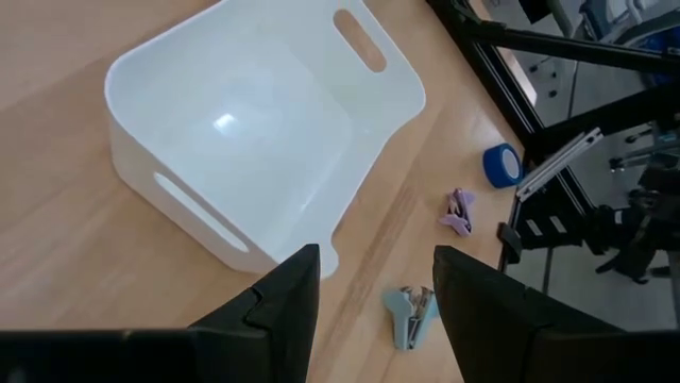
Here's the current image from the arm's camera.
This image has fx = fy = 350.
> Is the blue tape roll to the gripper's left or to its right?
right
